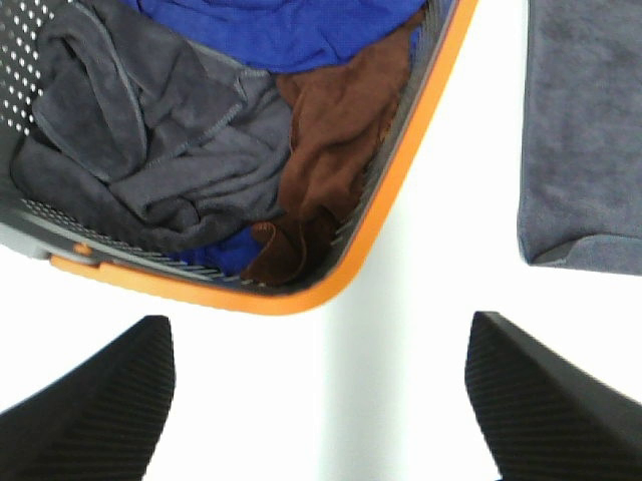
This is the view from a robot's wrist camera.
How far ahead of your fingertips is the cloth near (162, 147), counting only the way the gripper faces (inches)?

10.7 inches

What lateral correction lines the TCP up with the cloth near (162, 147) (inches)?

left by 4.5 inches

